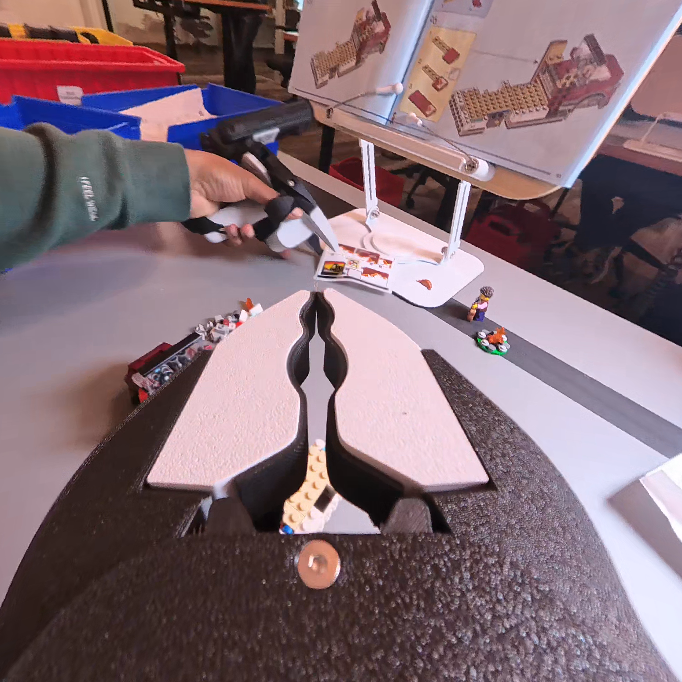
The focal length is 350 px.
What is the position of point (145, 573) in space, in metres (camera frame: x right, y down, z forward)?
(-0.027, 0.032, 0.049)

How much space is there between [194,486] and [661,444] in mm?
408

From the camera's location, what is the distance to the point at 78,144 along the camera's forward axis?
0.914 feet

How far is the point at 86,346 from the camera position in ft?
1.01

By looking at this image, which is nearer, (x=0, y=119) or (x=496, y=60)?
(x=496, y=60)

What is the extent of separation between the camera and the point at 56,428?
0.25 m

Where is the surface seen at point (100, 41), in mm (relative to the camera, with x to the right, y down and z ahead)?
(-713, -891, 948)

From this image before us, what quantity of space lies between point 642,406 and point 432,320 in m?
0.21

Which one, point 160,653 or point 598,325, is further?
point 598,325

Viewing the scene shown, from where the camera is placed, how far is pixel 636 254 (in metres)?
2.00

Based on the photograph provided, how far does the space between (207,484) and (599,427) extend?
0.37m

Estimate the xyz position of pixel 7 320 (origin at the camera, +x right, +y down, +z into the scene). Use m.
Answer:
(-0.316, -0.020, 0.315)

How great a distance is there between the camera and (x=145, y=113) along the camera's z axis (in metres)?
0.61

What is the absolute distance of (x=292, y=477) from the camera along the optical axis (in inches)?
2.92

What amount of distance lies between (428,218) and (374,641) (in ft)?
8.29

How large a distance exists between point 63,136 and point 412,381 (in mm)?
365

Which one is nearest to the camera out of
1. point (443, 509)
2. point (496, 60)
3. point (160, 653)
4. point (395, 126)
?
point (160, 653)

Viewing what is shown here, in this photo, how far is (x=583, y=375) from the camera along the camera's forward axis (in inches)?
14.92

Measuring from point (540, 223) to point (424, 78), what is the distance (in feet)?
5.87

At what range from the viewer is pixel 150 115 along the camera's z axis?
2.032 ft

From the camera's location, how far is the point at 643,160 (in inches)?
46.00

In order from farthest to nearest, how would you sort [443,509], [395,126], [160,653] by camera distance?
[395,126] > [443,509] > [160,653]
